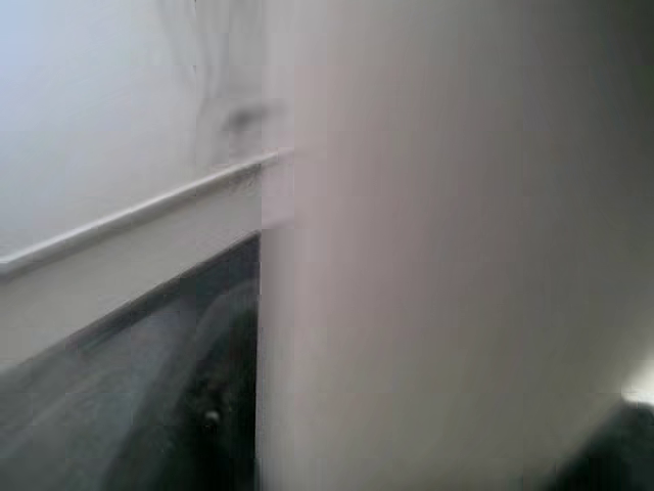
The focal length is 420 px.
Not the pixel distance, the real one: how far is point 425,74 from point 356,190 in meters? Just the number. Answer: 0.023
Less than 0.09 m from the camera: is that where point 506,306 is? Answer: yes
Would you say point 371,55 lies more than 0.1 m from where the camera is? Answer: no
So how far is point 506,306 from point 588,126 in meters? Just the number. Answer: 0.025
